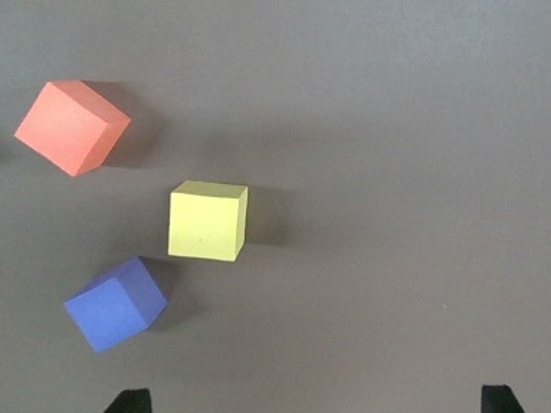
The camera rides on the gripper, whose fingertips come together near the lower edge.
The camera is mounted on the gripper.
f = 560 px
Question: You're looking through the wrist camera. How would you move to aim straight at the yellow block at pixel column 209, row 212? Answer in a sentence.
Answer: It needs 0.118 m to the left and 0.003 m up.

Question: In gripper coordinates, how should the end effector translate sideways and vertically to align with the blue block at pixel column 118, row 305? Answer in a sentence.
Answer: Aligning the claw with the blue block at pixel column 118, row 305 in the tool frame takes 0.210 m to the left and 0.088 m down.

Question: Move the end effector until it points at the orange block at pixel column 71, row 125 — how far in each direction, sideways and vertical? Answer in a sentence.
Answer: I'd say 0.237 m to the left and 0.081 m up.

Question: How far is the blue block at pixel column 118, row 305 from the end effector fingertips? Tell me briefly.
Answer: 0.423 m in a straight line.

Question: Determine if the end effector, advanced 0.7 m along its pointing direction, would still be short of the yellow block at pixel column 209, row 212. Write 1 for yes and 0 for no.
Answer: 0

